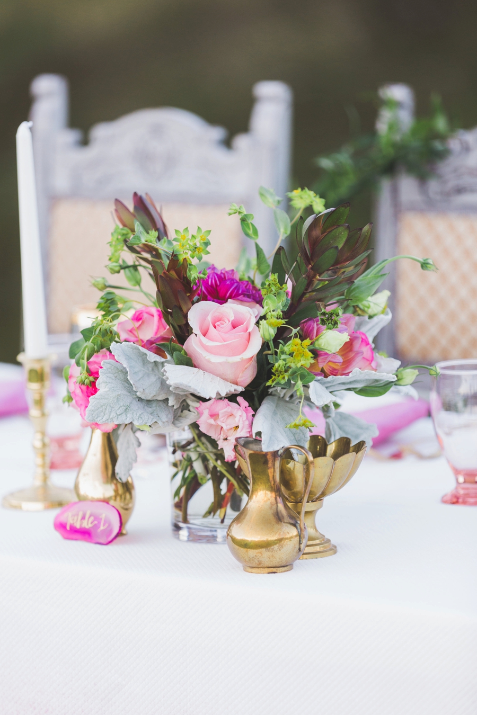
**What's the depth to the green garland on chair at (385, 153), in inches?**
about 86.6 in

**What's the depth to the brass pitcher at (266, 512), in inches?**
about 40.1 in

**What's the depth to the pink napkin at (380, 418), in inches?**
about 57.9 in

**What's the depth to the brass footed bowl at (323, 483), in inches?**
about 41.6 in

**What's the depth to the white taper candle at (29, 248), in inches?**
about 49.2 in

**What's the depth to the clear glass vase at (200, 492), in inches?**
about 44.2 in

